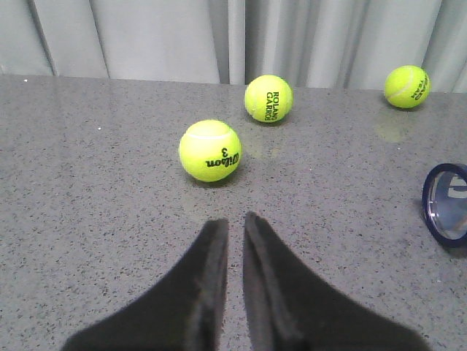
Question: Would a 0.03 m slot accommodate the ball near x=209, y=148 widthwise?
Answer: No.

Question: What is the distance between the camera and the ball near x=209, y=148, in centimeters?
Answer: 36.2

